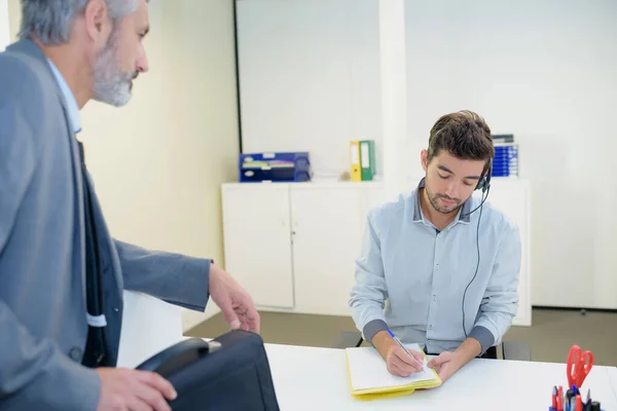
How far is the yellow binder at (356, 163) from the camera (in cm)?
471.5
